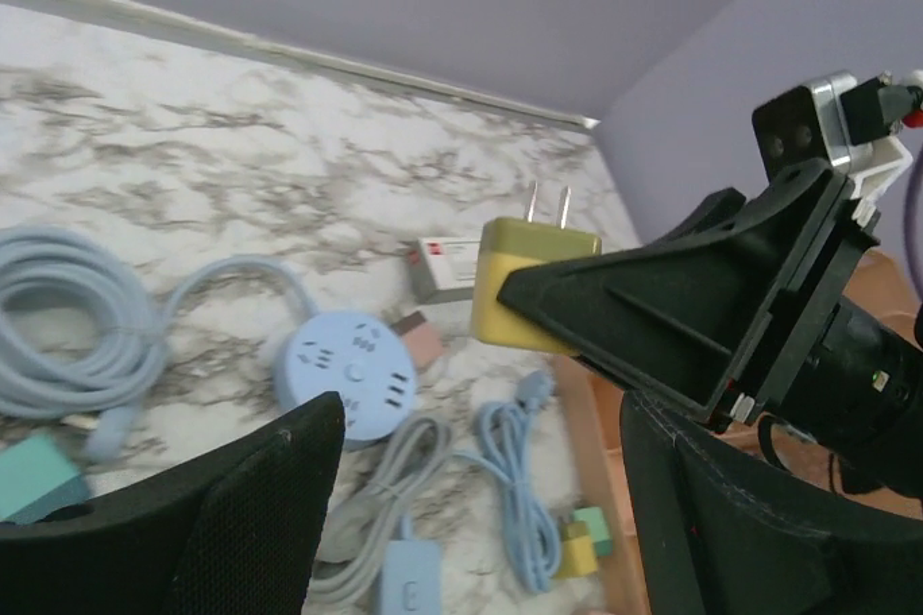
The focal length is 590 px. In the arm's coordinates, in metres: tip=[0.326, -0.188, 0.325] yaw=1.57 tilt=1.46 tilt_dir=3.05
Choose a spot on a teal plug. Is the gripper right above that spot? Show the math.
Teal plug: pixel (26, 484)
Where the gripper would land: (176, 573)
Error right in the picture ≈ -0.089 m
Error up in the picture ≈ 0.032 m
Picture right, in the arm's axes = (cos(yaw), sin(yaw)) = (cos(1.57), sin(1.57)) = (0.001, 1.000)
Picture up, in the arm's axes = (-sin(yaw), cos(yaw)) = (-1.000, 0.001)
Move = error right * picture right + error up * picture up = -0.089 * (0.001, 1.000) + 0.032 * (-1.000, 0.001) = (-0.032, -0.089) m
New position = tip + move = (0.326, -0.188) + (-0.032, -0.089) = (0.294, -0.277) m
Length of the move = sqrt((-0.032)^2 + (-0.089)^2) = 0.095 m
Lined up (within 0.02 m)? 0.095 >= 0.02, so no
